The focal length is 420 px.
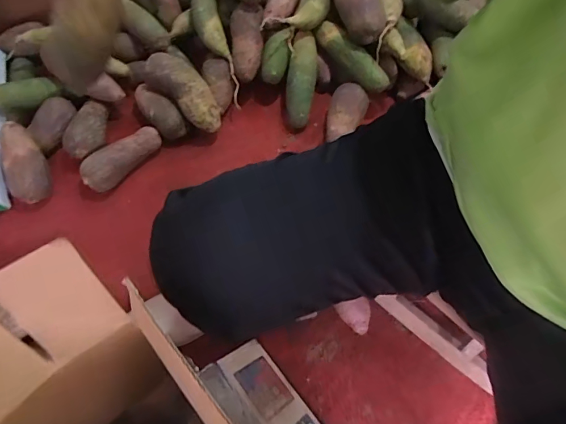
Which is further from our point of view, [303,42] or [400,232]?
[303,42]

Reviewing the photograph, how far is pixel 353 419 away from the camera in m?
0.659

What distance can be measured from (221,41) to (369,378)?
0.672m

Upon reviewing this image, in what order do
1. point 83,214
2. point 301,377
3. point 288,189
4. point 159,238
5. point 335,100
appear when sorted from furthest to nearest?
1. point 335,100
2. point 83,214
3. point 301,377
4. point 288,189
5. point 159,238

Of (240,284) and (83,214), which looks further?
(83,214)

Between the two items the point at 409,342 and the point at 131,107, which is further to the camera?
the point at 131,107

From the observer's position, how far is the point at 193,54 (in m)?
0.871

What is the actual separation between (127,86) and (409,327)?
710 mm

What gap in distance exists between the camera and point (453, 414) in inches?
26.47

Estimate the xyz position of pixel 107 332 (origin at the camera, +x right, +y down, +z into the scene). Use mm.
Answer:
(-143, 97, 337)

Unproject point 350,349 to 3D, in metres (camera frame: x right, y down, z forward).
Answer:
(0.107, 0.220, 0.696)

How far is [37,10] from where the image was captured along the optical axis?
39.76 inches

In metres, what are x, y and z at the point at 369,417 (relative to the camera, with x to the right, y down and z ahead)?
(0.129, 0.311, 0.662)

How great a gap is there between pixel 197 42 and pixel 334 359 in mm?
673

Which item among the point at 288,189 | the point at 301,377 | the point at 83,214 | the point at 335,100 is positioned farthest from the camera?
the point at 335,100

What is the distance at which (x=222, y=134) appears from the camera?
0.869m

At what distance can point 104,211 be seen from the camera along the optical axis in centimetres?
76.7

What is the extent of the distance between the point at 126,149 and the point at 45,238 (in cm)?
21.5

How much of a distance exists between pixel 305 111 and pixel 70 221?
498 millimetres

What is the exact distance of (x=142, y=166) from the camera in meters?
0.810

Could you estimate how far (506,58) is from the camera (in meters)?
0.244

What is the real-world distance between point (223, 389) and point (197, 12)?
693mm

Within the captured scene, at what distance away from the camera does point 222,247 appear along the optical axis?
1.135 feet
